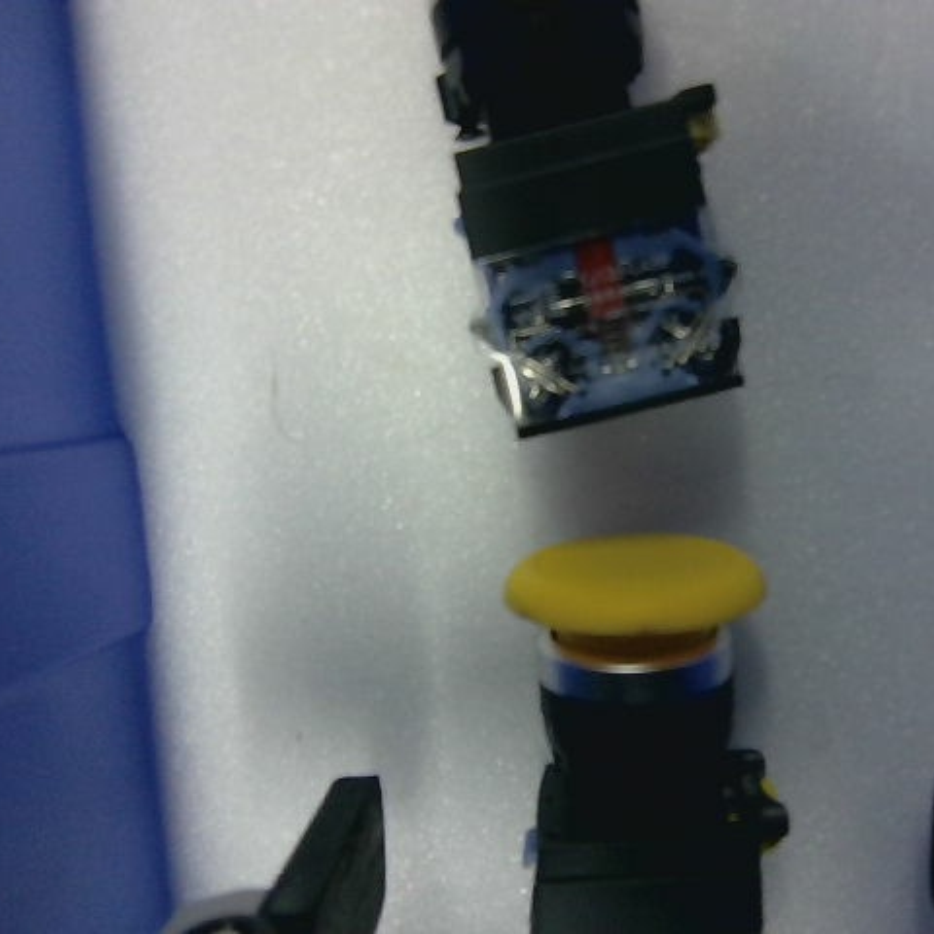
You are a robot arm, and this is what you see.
need to line up on the yellow button at pixel (623, 584), how much each way
Report lengths in centimeters. Leave out the unit. Use signs: + is left and down. 0.8, -4.3
Tell me the distance from the camera to the yellow button at pixel (623, 584). Report lengths in centimeters. Leave out the unit. 13.3
